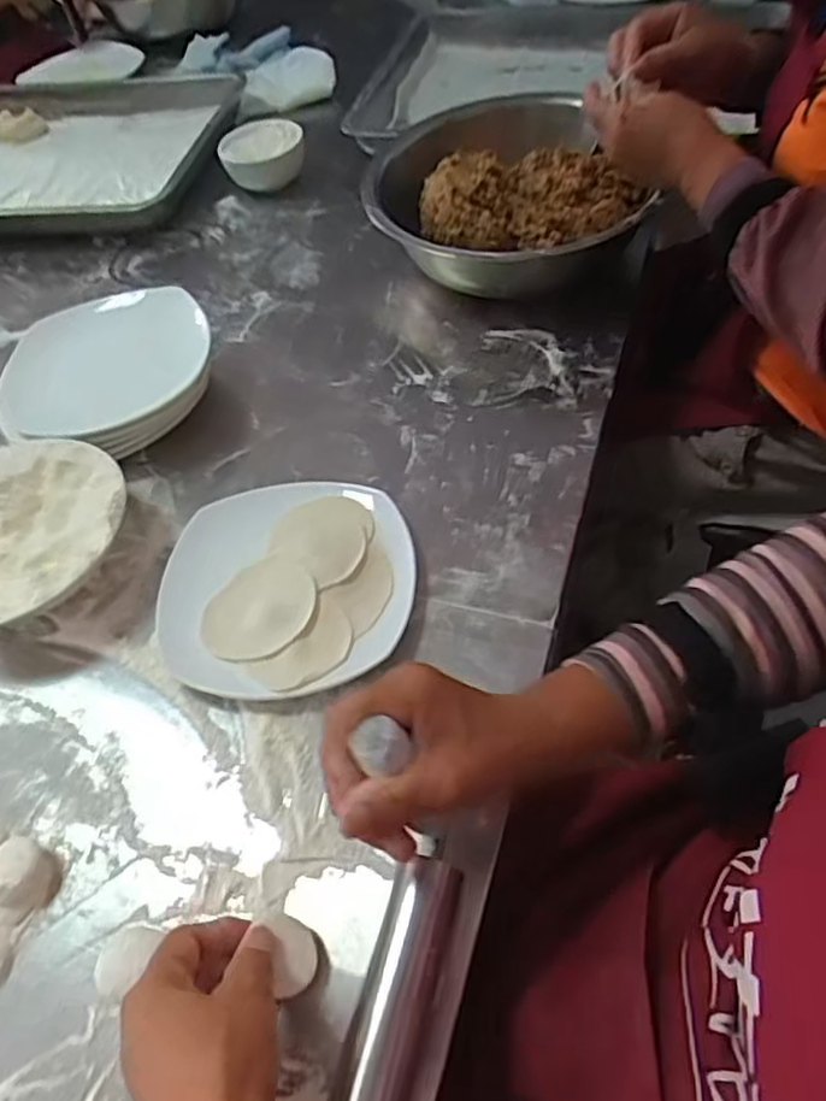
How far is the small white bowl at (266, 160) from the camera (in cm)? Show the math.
Endpoints: (217, 152), (305, 152)
Actual span: about 10.5 cm
Span in pixels = 305 - 217 = 88 px
Focal length: about 760 px
Depth = focal length * actual span / span in pixels = 760 * 10.5 / 88 = 90.7 cm
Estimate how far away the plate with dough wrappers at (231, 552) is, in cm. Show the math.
Endpoints: (158, 591), (416, 591)
Actual span: about 18.7 cm
Span in pixels = 416 - 158 = 258 px
Depth = focal length * actual span / span in pixels = 760 * 18.7 / 258 = 55.1 cm
